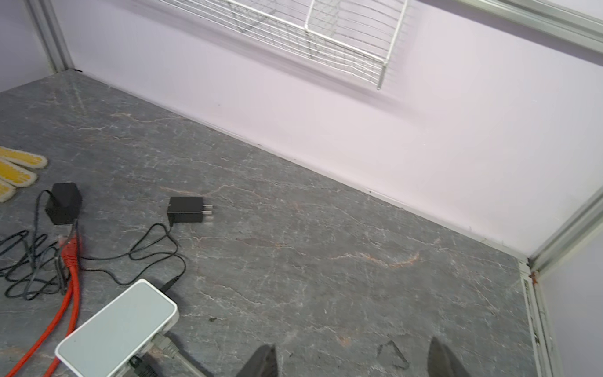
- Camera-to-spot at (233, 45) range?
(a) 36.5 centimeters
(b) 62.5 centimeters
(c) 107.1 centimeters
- (b)
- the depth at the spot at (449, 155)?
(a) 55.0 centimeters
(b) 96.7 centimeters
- (a)
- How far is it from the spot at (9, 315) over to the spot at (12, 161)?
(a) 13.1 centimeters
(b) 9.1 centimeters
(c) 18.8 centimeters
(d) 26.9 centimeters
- (d)
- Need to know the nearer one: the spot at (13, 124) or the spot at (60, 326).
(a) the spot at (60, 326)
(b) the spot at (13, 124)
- (a)
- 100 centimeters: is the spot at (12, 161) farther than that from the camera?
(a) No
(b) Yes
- (a)
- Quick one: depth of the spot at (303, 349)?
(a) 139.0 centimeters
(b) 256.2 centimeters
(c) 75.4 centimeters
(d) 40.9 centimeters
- (d)
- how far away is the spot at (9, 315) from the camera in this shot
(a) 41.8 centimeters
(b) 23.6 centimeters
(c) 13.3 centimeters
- (a)
